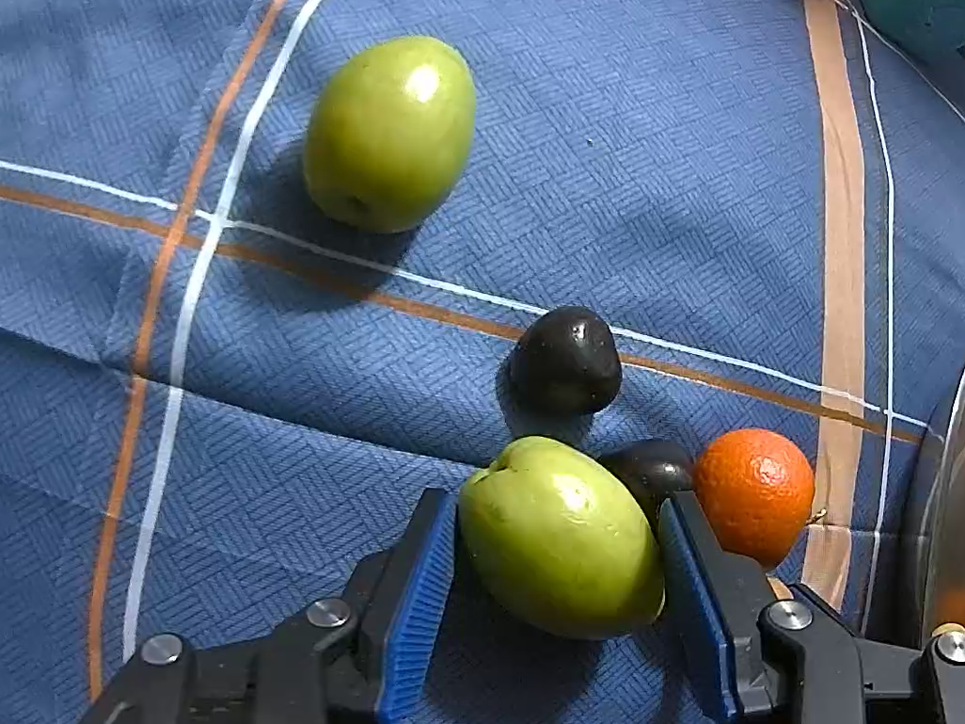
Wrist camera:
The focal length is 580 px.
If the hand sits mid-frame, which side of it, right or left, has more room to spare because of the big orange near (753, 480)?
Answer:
left
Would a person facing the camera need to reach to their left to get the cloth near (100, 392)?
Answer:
no
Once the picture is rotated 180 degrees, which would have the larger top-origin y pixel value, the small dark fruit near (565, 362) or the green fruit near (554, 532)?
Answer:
the small dark fruit
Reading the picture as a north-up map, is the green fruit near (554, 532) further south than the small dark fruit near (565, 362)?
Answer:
yes
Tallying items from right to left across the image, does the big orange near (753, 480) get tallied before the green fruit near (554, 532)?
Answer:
yes
